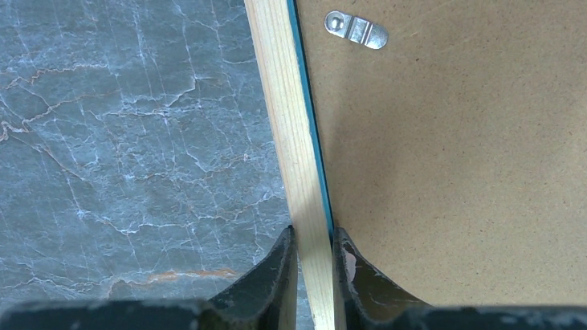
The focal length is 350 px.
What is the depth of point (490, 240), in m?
0.149
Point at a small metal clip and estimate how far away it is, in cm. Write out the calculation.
Position in the image: (353, 28)
Opposite edges: (325, 18), (386, 40)
Size in the image = sqrt((386 - 325)^2 + (40 - 18)^2) = 65 px
True size: about 2.4 cm
Depth = focal length * true size / size in the image = 350 * 2.4 / 65 = 12.9 cm
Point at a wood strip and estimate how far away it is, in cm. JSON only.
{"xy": [296, 136], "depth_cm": 14.4}
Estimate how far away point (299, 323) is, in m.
0.185
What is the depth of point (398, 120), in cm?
13.8
